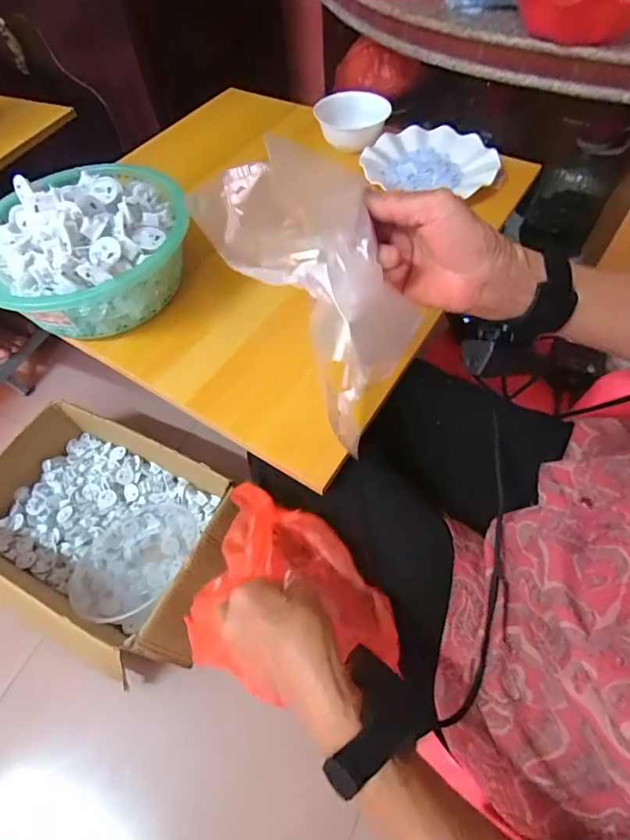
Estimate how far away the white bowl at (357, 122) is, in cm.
69.6
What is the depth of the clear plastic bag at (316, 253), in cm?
33.3
